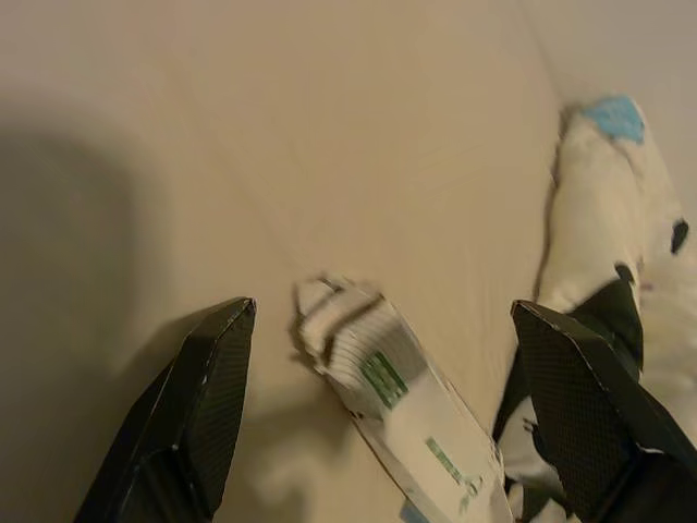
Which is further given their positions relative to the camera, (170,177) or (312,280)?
(312,280)

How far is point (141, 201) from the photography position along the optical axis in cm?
10.1

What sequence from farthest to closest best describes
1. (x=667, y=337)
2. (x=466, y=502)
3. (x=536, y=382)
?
1. (x=667, y=337)
2. (x=466, y=502)
3. (x=536, y=382)

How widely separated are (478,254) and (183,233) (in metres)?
0.211

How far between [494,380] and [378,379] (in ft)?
0.479

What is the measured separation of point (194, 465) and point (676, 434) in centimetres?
7.4

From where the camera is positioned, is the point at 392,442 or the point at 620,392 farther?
the point at 392,442

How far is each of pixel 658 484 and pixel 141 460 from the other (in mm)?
75

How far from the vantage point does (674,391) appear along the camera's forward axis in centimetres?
27.8

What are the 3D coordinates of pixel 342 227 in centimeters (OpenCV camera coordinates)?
(-0.3, -1.2, 16.1)

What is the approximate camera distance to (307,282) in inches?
5.55

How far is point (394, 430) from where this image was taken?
14.8 cm

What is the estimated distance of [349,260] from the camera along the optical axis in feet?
0.527

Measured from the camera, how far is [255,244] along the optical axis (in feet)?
0.408

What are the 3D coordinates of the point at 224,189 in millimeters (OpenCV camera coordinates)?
(-34, -19, 119)

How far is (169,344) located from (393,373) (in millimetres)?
74

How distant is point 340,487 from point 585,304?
0.809 feet

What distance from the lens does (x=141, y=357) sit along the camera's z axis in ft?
0.313

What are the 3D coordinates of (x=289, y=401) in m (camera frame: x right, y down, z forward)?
(-0.018, 0.042, 0.131)

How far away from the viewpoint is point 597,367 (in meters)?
0.077

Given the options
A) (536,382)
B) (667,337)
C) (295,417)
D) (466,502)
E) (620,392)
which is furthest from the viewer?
(667,337)

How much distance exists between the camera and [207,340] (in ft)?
0.271
